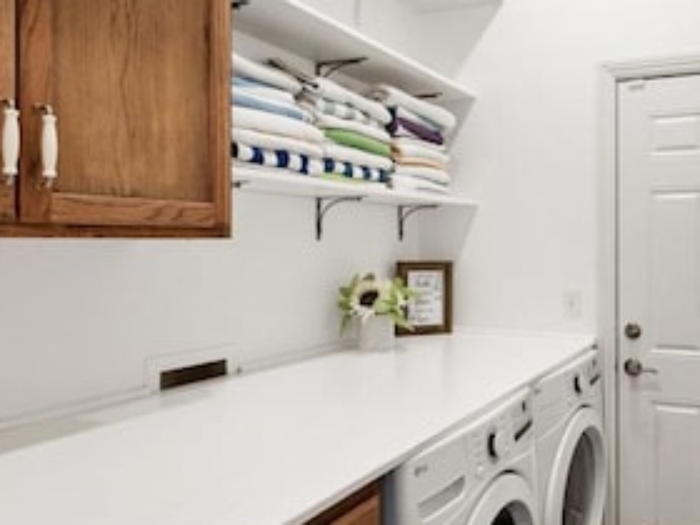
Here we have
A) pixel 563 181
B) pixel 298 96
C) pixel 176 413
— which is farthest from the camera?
pixel 563 181

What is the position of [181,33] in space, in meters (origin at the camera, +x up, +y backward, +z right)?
(0.44, -1.43, -0.30)

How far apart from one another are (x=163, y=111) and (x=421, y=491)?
2.81 ft

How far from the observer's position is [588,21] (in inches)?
95.6

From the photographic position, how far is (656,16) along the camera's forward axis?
2289 millimetres

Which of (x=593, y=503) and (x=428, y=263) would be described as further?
(x=428, y=263)

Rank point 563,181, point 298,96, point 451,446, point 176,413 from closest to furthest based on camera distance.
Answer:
point 451,446, point 176,413, point 298,96, point 563,181

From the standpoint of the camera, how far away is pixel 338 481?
3.58 feet

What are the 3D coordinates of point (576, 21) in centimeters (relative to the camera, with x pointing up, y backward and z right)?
(93, -246, 87)

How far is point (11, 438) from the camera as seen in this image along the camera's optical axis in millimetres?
1464

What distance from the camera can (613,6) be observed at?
2.38m

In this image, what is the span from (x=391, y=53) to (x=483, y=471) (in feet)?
4.35

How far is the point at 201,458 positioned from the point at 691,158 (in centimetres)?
188

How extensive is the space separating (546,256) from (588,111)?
1.90ft

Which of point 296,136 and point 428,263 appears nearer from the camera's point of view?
point 296,136

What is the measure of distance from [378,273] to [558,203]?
0.74 meters

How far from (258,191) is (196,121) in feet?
1.97

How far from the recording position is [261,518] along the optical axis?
3.19 ft

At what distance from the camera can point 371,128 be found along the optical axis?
2158 mm

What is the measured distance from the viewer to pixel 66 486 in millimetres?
1181

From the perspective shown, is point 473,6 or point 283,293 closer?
point 283,293

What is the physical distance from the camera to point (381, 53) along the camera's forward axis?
2.13 meters

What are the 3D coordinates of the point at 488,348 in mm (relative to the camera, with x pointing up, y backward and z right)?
(-297, -2294, 488)
